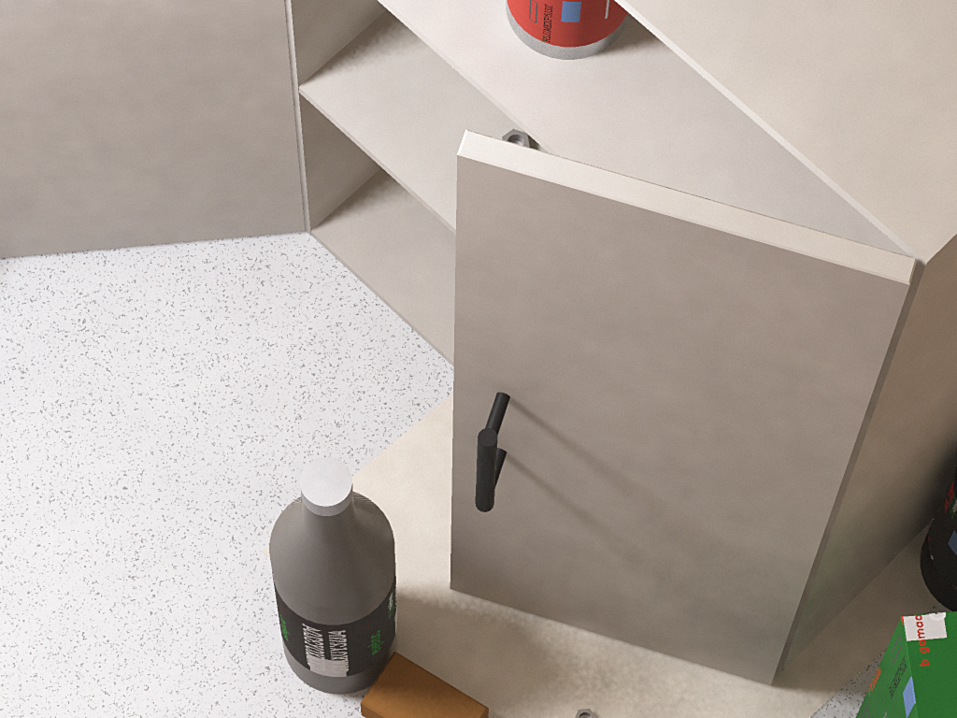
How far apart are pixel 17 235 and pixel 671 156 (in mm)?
594

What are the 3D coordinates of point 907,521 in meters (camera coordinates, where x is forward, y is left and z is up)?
(2.027, -0.275, -0.104)

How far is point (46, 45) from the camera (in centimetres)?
190.4

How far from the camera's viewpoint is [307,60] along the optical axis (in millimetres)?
1963

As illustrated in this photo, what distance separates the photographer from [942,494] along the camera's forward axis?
2.06 m

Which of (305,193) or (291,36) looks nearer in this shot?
(291,36)

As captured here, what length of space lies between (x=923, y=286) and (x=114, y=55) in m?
0.62

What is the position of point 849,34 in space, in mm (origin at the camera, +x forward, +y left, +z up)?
(1512, -178, 156)

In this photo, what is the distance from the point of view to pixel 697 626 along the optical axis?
78.91 inches

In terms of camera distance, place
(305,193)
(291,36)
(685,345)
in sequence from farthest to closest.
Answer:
1. (305,193)
2. (291,36)
3. (685,345)

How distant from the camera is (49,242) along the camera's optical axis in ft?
7.09

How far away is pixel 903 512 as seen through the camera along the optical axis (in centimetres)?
198.7

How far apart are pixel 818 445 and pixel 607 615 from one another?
1.307ft

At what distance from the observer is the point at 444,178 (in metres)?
1.96

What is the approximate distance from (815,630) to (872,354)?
54.4cm

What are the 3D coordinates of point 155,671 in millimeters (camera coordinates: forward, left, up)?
(2070, 212, -205)

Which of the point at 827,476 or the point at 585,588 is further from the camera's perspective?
the point at 585,588

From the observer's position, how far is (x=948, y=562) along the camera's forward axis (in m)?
2.03

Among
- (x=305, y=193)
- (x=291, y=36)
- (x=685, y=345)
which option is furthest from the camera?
(x=305, y=193)

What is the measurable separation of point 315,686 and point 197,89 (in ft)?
1.30

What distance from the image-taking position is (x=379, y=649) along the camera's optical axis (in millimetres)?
2011

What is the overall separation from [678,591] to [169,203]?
448 mm
